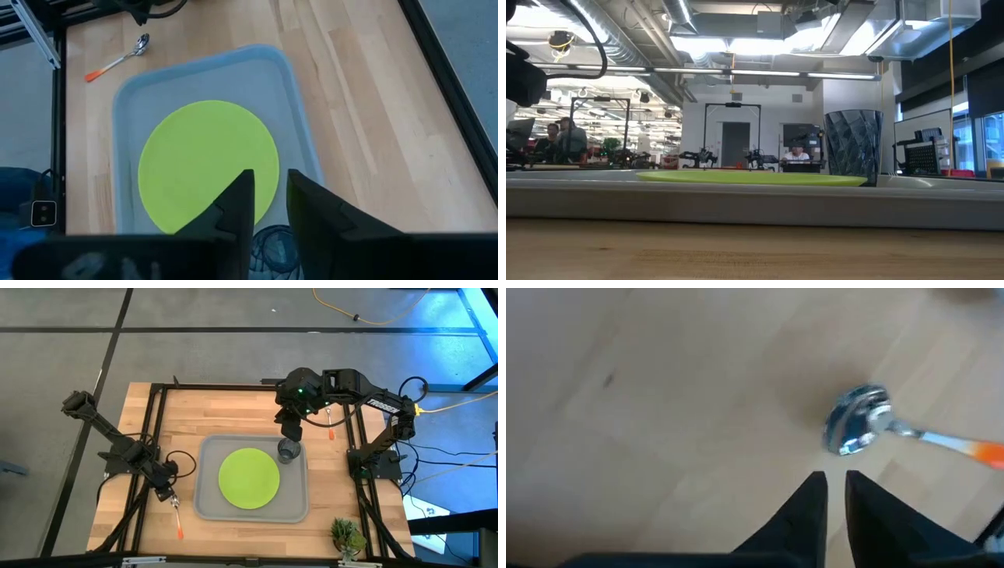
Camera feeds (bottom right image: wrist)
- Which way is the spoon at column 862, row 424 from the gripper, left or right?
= right
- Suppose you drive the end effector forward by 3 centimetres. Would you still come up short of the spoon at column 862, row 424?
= Yes
